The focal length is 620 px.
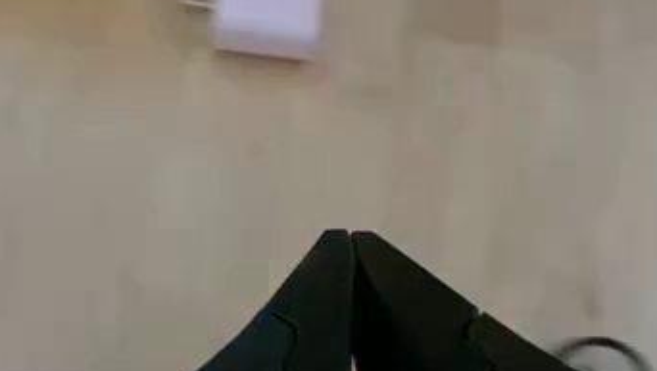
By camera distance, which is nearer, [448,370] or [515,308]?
[448,370]

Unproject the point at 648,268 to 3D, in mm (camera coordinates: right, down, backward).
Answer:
(132, 34, -271)

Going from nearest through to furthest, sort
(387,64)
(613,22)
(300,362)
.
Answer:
(300,362) < (387,64) < (613,22)

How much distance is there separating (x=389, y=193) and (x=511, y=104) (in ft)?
0.241

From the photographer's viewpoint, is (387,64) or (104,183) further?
(387,64)

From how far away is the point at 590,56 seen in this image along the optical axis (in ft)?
0.980

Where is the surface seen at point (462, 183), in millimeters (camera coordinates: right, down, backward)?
(55, -1, -265)

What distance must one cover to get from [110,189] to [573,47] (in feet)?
0.719

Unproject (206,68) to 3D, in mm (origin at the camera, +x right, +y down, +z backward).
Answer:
(-52, -49, -257)

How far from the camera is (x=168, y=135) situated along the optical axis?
0.244 meters

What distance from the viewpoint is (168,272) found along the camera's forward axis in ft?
0.747

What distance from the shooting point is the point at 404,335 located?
0.070 m

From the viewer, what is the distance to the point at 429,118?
271 mm

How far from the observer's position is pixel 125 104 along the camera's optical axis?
0.244 m

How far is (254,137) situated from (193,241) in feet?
0.162

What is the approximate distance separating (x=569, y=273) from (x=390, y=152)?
87 mm

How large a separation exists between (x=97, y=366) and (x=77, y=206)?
2.29 inches

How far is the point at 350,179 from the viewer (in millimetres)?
255

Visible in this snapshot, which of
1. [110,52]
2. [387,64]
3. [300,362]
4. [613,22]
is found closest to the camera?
[300,362]

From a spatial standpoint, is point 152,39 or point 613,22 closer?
point 152,39

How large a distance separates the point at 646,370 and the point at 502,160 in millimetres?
98

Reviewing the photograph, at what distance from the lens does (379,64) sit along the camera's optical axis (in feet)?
0.900

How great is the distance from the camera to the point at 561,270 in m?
0.262
